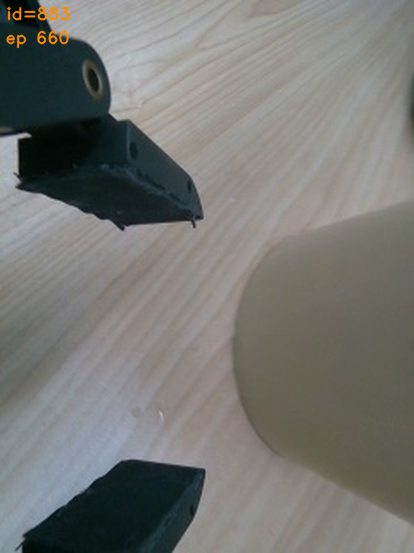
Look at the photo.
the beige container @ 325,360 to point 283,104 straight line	15.5 centimetres
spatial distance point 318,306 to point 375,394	4.0 centimetres
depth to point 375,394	12.1 centimetres
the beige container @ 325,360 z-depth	13.9 centimetres
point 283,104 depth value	22.4 centimetres
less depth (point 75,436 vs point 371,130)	Point 75,436
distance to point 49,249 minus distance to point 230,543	-2.7 centimetres
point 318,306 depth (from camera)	14.7 centimetres
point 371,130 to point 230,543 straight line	27.4 centimetres
